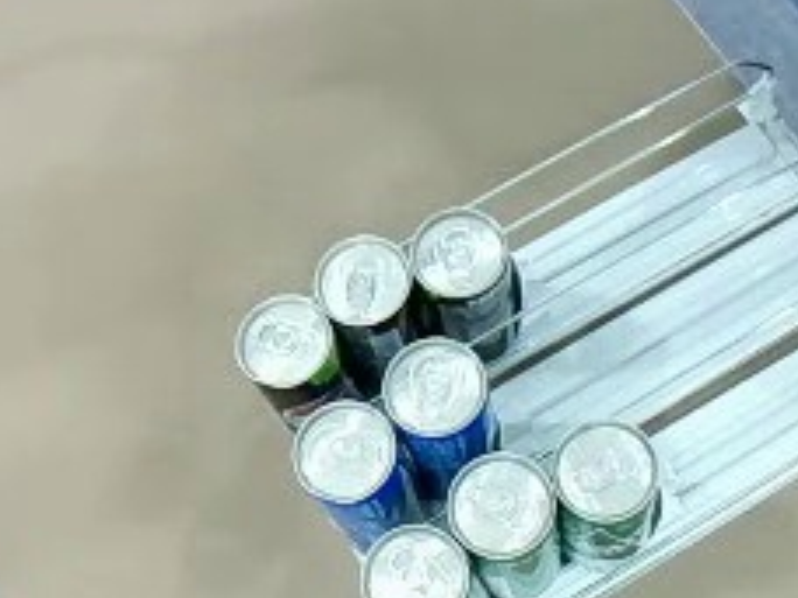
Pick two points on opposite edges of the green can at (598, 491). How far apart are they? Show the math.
True size ~ 4.8 cm
Edges: (558, 491), (659, 491)
Size in pixels = 659 - 558 = 101 px
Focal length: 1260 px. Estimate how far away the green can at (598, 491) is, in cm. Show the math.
Distance from the camera = focal length * true size / size in pixels = 1260 * 4.8 / 101 = 59.9 cm
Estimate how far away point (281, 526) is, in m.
0.737
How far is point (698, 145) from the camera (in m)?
0.812
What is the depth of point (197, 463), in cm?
75.0
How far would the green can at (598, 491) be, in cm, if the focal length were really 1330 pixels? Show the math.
Distance from the camera = focal length * true size / size in pixels = 1330 * 4.8 / 101 = 63.2 cm
